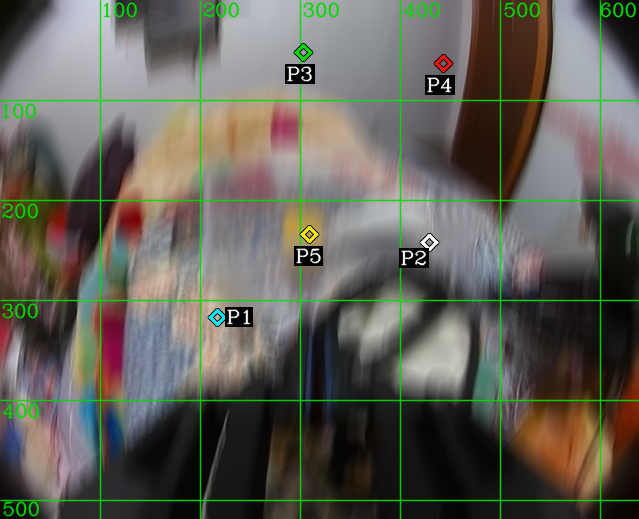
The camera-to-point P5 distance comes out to 21.6 cm.
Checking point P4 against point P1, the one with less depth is point P1.
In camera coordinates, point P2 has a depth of 19.2 cm.
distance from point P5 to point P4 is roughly 218.2 cm
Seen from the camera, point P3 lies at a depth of 106.2 cm.
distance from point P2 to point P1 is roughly 18.7 cm
